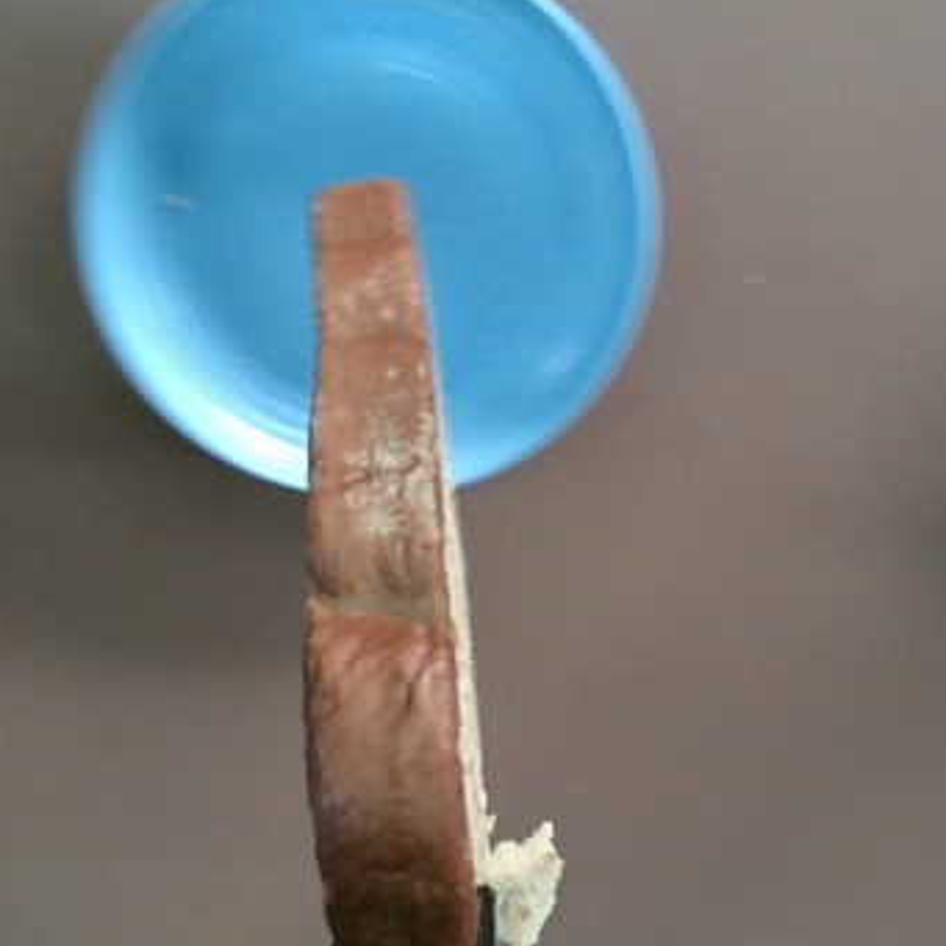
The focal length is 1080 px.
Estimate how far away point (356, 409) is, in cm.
12.3
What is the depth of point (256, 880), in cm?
56.4
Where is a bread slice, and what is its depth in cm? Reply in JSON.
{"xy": [400, 805], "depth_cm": 11.1}
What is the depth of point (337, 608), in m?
0.113
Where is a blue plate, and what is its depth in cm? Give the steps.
Location: (331, 56)
Opposite edges: (73, 217), (658, 198)
Span in pixels = √((658 − 73)² + (217 − 198)²) = 585 px
Real span ≈ 20.2 cm
Depth = focal length × real span ÷ span in pixels = 1080 × 20.2 ÷ 585 = 37.3 cm
